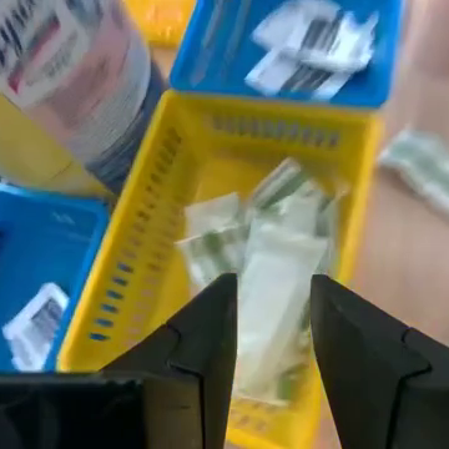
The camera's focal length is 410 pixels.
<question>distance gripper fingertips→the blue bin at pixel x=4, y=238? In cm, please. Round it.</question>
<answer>23</answer>
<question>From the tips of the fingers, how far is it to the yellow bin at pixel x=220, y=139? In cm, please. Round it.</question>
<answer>15</answer>
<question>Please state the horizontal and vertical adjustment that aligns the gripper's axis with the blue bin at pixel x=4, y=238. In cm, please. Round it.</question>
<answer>left 17, down 4</answer>
